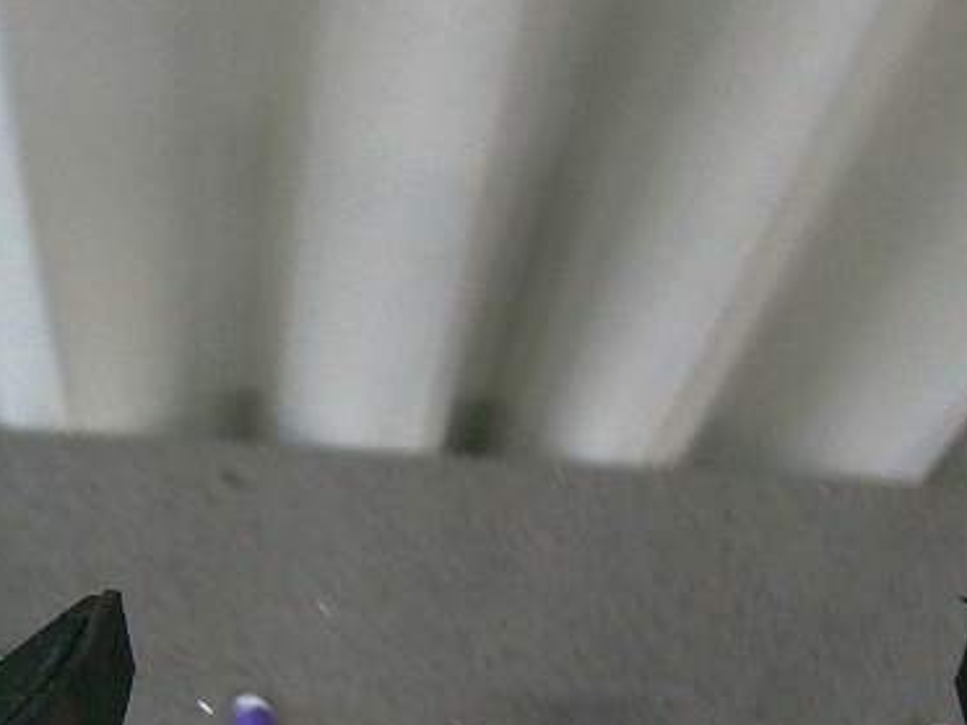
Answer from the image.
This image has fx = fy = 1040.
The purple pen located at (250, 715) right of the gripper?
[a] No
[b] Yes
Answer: a
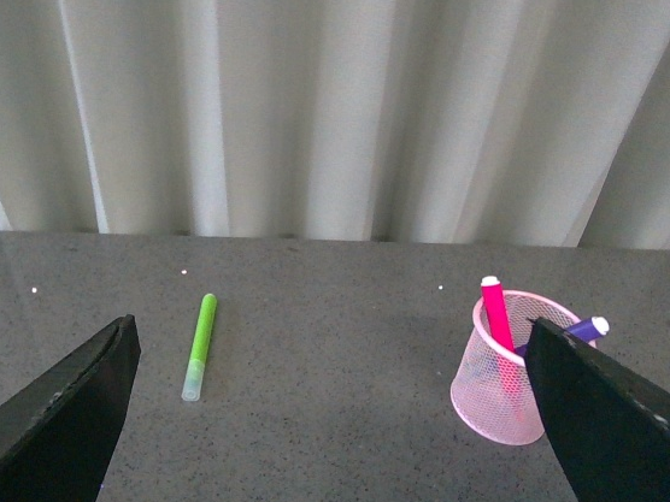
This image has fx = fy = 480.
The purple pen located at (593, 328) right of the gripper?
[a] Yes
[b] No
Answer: a
